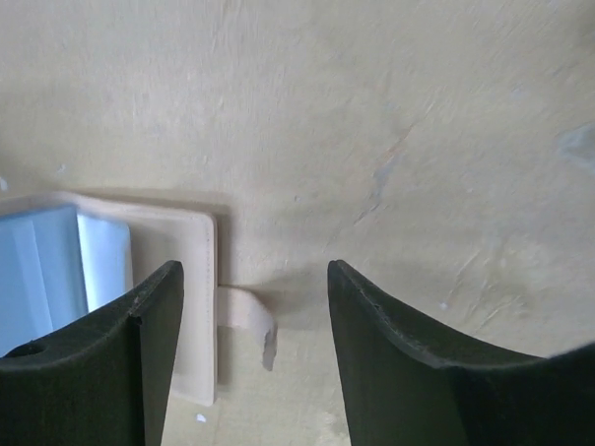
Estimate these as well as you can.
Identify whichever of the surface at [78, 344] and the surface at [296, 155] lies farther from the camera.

The surface at [296, 155].

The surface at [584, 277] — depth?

18.3cm.

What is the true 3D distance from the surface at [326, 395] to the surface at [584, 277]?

12.5cm.

